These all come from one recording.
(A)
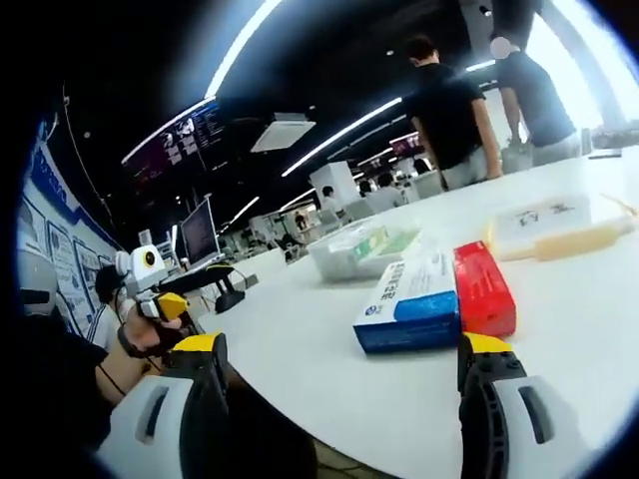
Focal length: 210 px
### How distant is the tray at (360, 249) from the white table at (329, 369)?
20.9 cm

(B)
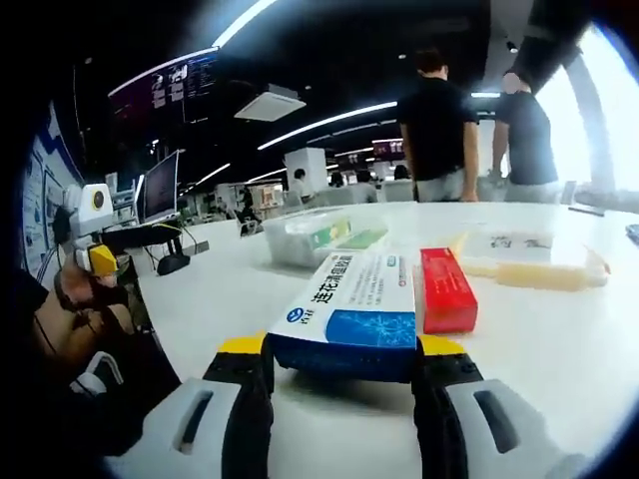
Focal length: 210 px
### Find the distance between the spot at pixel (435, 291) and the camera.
15.2 cm

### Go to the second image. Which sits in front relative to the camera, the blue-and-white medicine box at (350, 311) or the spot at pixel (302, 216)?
the blue-and-white medicine box at (350, 311)

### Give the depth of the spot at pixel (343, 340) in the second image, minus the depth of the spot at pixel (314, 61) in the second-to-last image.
-184.8 cm

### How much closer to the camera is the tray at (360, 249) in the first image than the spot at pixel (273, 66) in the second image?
168.2 cm

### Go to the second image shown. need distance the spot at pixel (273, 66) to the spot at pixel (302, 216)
294.6 cm

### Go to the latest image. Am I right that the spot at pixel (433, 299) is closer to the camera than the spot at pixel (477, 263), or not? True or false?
true

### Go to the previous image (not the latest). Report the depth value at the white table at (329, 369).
15.6 cm

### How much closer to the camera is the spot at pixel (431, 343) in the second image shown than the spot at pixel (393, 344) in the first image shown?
5.2 cm

